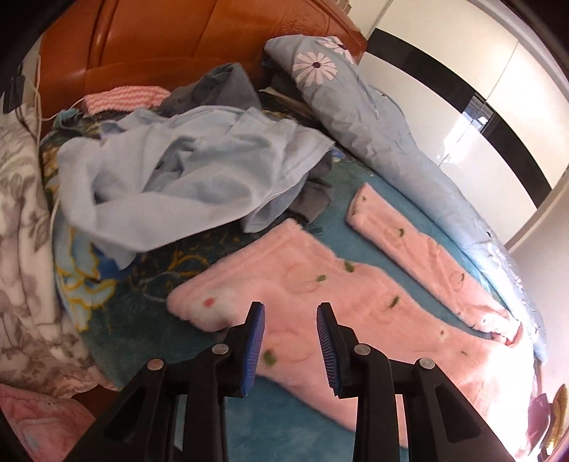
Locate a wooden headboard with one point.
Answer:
(160, 43)

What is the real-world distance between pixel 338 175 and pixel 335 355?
1.457 ft

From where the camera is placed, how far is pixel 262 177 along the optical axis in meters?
0.203

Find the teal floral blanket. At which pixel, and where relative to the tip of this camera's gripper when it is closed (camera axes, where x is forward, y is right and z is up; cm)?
(142,306), offset (2.3, -12.6, -1.8)

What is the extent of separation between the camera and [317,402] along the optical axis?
144 mm

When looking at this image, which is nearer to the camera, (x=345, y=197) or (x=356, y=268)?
(x=356, y=268)

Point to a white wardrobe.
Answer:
(480,107)

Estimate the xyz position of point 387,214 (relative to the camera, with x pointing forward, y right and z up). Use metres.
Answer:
(0.380, 0.191, 0.061)

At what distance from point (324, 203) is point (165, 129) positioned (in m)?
0.235

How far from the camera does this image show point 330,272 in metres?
0.247

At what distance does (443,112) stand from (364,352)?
2028mm

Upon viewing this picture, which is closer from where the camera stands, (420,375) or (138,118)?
(420,375)

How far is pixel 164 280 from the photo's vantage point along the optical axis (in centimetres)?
17.2

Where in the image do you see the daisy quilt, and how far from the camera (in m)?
(373, 124), 0.615 m

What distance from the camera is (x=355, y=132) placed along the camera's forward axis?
1.779ft

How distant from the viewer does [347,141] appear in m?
0.563

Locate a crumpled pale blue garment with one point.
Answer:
(178, 171)

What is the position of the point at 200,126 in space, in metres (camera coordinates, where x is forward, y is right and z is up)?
(0.233, -0.112, 0.154)

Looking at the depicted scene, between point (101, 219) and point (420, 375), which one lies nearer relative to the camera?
point (420, 375)

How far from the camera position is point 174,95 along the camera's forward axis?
34.0cm

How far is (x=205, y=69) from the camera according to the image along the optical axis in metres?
0.449

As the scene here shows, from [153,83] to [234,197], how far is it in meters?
0.503
